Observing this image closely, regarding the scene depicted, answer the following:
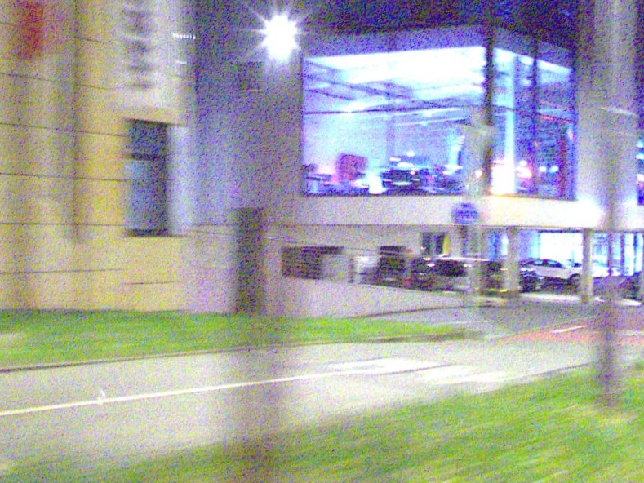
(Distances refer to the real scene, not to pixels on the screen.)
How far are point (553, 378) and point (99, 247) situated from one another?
9041 millimetres

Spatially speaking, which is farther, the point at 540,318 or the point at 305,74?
the point at 540,318

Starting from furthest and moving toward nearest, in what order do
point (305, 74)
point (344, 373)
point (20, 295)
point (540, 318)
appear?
point (540, 318) → point (20, 295) → point (344, 373) → point (305, 74)

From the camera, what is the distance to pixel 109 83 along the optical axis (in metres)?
13.1

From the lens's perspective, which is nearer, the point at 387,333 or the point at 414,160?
the point at 387,333

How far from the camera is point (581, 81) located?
33.5m

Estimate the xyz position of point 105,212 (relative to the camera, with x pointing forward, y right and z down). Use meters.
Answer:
(15.32, -4.18, -0.55)

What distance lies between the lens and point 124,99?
13098 mm

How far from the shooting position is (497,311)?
22604mm

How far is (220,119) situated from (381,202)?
6.48m

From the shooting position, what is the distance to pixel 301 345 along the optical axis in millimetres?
11651

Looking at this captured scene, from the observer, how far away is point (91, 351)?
9312 mm

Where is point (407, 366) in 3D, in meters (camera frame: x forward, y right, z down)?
(10.32, 0.99, 1.47)

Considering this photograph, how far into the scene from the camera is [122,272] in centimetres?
1569

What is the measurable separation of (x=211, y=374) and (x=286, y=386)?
87 centimetres

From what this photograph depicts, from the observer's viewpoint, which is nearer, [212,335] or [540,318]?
[212,335]

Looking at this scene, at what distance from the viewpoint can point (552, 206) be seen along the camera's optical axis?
104 feet

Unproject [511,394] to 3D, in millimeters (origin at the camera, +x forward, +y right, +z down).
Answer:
(8208, 1715, 1388)

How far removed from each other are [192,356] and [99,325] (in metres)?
1.32

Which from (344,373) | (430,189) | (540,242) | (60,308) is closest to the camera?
(344,373)

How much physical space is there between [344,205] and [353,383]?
816 inches

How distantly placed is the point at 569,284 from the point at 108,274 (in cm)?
4119

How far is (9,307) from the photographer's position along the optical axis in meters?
11.9
